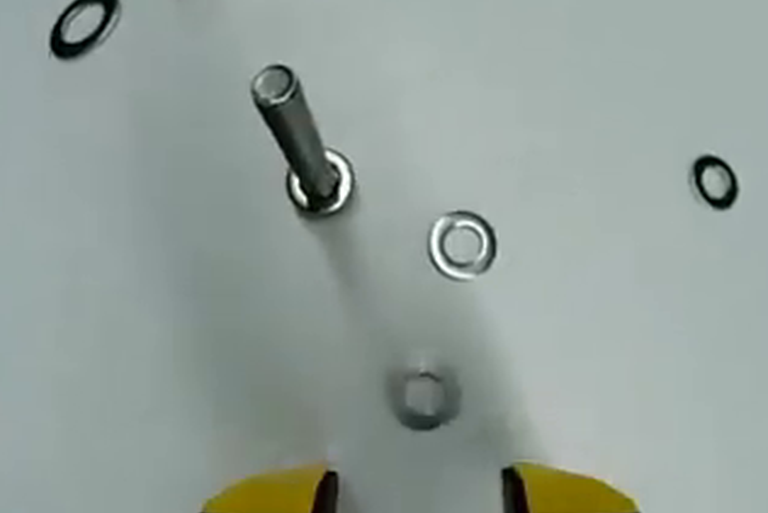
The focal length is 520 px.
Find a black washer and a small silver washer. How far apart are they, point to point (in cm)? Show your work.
Black washer: pixel (100, 1), depth ~ 17.5 cm
Small silver washer: pixel (462, 244), depth ~ 14.6 cm
Gap in the image plane ~ 17.8 cm
Depth gap = 17.5 - 14.6 = 2.9 cm
Distance = sqrt(gap in the image plane**2 + depth gap**2) = sqrt(17.8**2 + 2.9**2) = 18.0 cm
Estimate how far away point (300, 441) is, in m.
0.134
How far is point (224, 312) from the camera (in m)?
0.143
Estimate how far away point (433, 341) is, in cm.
14.0
